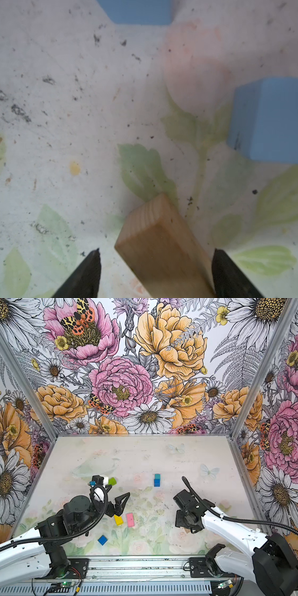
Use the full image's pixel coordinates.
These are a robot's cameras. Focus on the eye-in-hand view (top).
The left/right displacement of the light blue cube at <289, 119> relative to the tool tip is 5.2 centimeters right.
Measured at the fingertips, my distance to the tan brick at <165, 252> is 1.5 centimeters.
